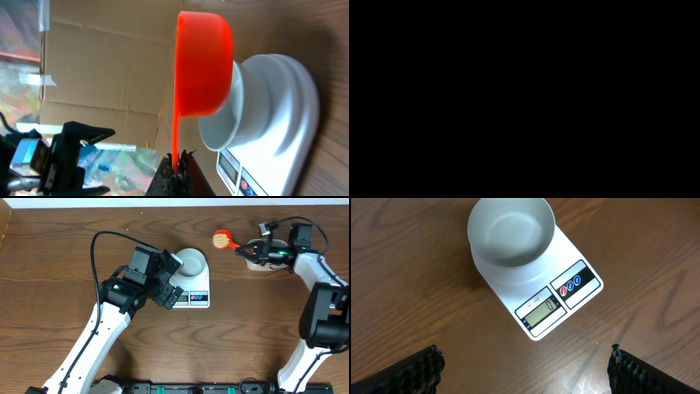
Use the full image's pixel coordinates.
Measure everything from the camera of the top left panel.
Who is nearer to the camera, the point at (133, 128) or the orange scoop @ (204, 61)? The orange scoop @ (204, 61).
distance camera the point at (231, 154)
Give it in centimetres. Approx. 31.9 centimetres.
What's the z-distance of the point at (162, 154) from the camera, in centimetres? Approx. 90.9 centimetres.
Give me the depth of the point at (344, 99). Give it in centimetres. Approx. 18.6 centimetres.
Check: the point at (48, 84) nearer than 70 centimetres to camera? No.
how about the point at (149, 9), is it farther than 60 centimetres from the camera Yes.
